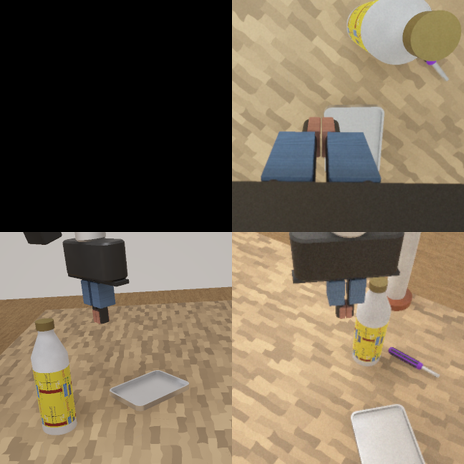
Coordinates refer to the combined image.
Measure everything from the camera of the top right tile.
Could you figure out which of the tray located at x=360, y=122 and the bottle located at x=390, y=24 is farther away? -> the tray
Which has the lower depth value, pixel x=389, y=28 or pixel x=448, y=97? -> pixel x=389, y=28
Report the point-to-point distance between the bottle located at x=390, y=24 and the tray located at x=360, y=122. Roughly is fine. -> 23 cm
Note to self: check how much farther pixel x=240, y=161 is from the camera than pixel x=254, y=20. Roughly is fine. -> 11 cm
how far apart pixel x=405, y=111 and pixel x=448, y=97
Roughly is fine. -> 7 cm
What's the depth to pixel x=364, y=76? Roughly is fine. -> 33 cm
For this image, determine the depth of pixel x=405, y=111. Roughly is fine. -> 37 cm
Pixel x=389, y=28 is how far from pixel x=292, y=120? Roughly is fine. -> 25 cm
